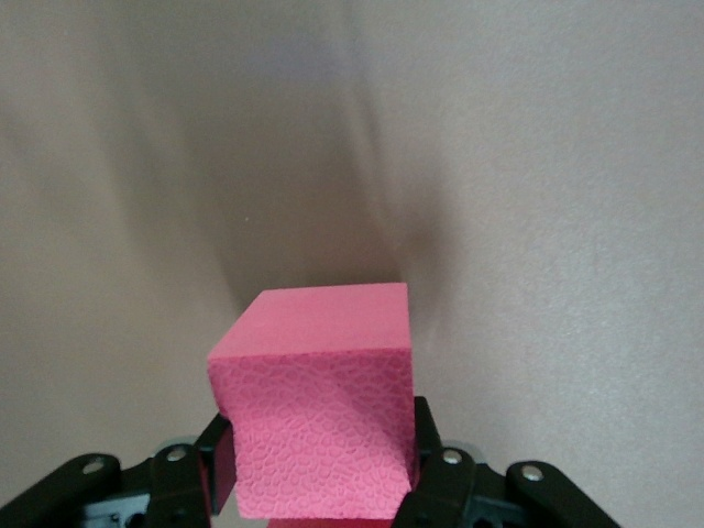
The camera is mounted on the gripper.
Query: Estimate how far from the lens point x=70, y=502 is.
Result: The camera is 0.093 m from point x=70, y=502.
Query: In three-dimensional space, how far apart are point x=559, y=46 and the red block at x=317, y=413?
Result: Around 0.146 m, point to point.
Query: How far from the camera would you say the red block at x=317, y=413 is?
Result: The depth is 0.125 m.
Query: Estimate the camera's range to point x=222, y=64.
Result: 0.170 m.
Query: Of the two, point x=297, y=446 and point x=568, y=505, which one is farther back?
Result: Looks like point x=297, y=446.
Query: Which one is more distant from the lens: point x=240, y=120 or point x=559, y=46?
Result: My answer is point x=240, y=120.
